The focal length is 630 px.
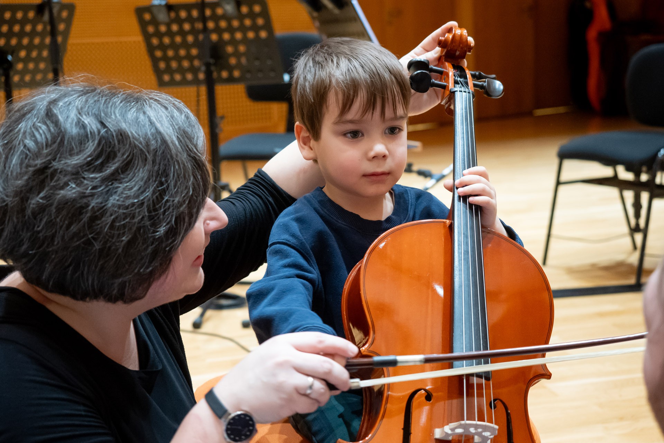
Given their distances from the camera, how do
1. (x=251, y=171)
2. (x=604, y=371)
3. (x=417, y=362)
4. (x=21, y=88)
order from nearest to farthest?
(x=417, y=362) < (x=604, y=371) < (x=21, y=88) < (x=251, y=171)

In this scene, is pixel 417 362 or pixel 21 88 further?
pixel 21 88

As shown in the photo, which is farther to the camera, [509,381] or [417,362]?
[509,381]

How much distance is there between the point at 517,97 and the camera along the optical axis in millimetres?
8180

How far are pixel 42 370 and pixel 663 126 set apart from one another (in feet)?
10.4

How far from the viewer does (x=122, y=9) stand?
19.4 ft

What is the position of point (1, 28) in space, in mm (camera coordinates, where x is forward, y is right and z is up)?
(2883, -1500, 878)

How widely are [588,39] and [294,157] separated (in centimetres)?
743

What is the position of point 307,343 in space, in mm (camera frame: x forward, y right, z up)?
(695, -27, -134)

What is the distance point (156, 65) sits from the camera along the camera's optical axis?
9.52 feet

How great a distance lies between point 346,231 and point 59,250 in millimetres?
520

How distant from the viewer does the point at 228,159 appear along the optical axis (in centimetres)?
324

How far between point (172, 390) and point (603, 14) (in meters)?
7.87

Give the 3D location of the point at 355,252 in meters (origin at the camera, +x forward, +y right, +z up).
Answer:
(1.11, 0.04, -0.05)

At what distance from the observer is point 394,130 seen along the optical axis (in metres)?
1.14

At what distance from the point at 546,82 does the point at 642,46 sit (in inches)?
53.5

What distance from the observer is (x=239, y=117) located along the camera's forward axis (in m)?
6.52

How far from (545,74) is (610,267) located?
18.3 feet

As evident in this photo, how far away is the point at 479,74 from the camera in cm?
124

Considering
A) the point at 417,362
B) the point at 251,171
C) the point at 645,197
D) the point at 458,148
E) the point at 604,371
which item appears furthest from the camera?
the point at 251,171

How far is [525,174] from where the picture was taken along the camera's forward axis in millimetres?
5164

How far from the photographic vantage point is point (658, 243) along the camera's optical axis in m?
3.44
